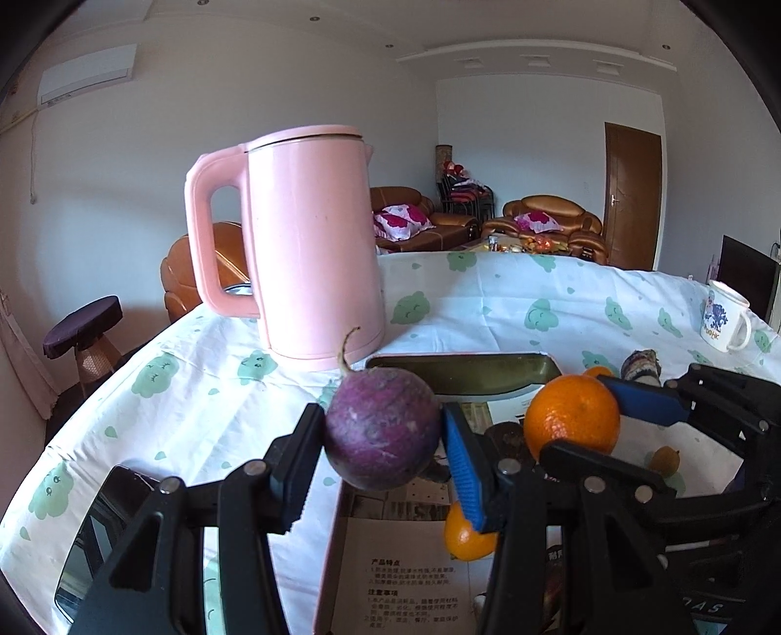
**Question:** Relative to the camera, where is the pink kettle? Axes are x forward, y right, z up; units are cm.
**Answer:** [24.4, -5.9, 7.6]

